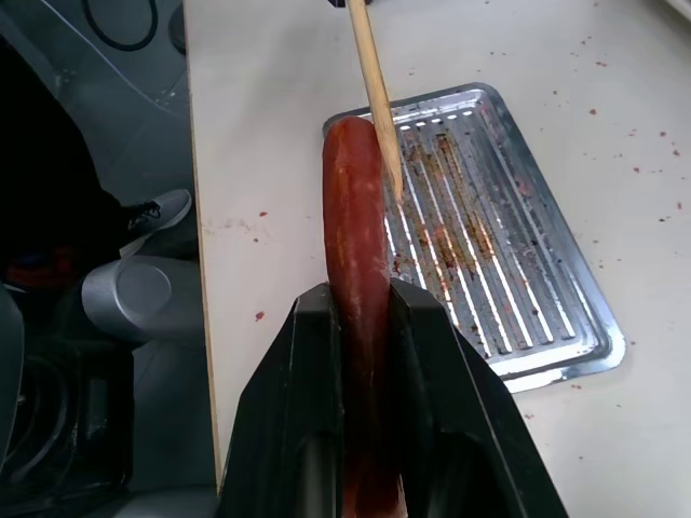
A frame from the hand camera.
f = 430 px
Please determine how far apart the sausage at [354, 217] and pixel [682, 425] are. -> 23.6cm
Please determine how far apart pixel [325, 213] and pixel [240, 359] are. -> 19.7cm
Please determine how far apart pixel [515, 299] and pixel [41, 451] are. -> 35.6cm
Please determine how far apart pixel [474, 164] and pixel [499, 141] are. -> 2.6cm
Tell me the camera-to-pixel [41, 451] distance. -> 31.9cm
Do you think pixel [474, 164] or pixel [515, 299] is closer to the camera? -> pixel [515, 299]
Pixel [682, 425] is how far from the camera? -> 21.7cm
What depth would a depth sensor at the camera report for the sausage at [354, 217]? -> 8.8cm
